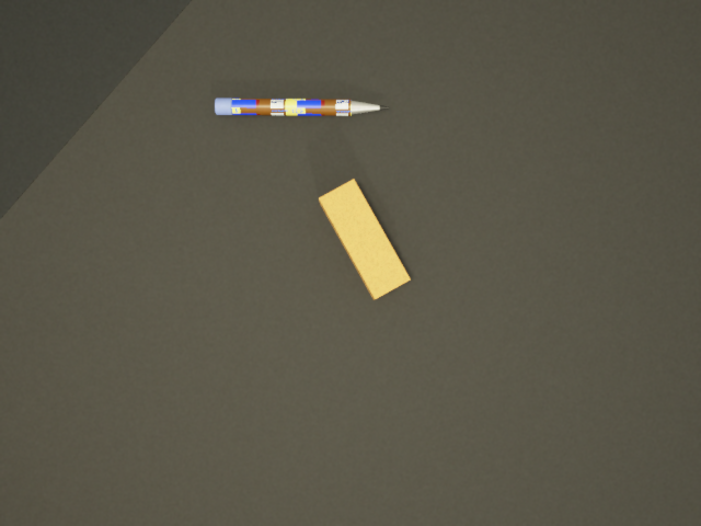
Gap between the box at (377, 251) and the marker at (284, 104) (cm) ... 6.0
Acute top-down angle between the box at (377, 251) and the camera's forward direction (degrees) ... 29
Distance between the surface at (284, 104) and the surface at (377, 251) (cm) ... 15.0
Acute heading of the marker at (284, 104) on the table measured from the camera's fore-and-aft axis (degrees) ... 90
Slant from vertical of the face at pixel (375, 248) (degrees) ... 90
